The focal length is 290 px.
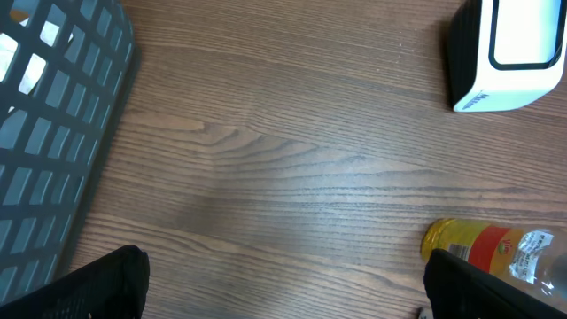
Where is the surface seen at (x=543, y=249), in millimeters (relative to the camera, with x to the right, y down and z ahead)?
(173, 60, 190)

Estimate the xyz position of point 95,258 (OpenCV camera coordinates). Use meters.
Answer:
(-0.199, 0.103, 0.300)

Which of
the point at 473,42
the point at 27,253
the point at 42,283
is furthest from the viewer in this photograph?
the point at 473,42

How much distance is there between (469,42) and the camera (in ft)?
0.968

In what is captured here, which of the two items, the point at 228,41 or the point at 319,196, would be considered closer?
the point at 319,196

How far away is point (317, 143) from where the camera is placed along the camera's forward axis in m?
0.329

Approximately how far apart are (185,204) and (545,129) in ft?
1.403

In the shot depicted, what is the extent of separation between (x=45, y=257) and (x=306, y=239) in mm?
237

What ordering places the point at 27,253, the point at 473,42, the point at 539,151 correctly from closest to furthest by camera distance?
the point at 27,253 < the point at 473,42 < the point at 539,151

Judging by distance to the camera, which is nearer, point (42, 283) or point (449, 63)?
point (42, 283)

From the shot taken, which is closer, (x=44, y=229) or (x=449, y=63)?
(x=44, y=229)

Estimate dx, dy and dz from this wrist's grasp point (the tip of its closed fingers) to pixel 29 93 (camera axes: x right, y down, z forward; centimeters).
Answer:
(-16.4, -7.7, 8.9)

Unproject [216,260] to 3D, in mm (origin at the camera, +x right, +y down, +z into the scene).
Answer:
(-72, 107, 305)

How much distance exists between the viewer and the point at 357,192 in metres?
0.321

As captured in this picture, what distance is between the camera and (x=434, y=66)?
0.349 meters

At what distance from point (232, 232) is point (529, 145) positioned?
35.9 cm

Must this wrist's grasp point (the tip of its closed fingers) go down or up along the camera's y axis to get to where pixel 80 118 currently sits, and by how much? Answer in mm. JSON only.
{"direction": "up", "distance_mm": 69}

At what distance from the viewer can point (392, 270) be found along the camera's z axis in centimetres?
30.9

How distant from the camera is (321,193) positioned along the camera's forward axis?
12.60 inches

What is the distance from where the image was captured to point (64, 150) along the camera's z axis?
0.755 ft

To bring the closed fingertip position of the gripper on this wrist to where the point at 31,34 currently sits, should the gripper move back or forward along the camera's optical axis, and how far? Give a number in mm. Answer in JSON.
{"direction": "forward", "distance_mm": 80}

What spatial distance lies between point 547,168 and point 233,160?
1.192 ft

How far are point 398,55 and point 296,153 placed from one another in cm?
17.6

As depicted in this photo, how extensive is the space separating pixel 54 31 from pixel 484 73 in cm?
36.4

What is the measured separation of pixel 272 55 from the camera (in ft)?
1.132

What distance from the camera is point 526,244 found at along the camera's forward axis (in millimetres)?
197

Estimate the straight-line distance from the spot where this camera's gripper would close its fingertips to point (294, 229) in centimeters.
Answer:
22.2
